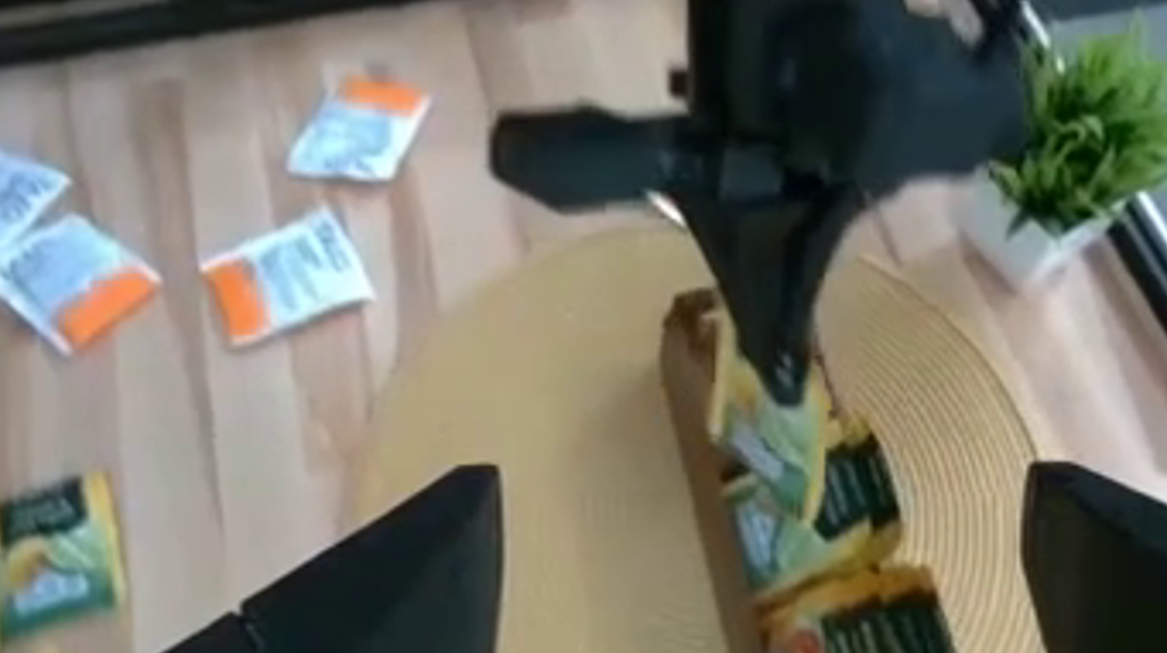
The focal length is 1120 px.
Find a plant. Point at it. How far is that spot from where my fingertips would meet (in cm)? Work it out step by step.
Where the fingertips would meet: pixel (790, 520), depth ~ 10.9 cm
Plant: pixel (1110, 97), depth ~ 56.0 cm
Ahead = object depth - fingertip depth = 56.0 - 10.9 = 45.1 cm
Right of the fingertips ~ 20.5 cm
Down from the fingertips ~ -13.6 cm
Distance = sqrt(ahead**2 + right**2 + down**2) = sqrt(45.1**2 + 20.5**2 + (-13.6)**2) = 51.4 cm
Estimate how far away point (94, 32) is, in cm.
70.9
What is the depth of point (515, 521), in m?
0.570
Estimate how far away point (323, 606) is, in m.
0.075
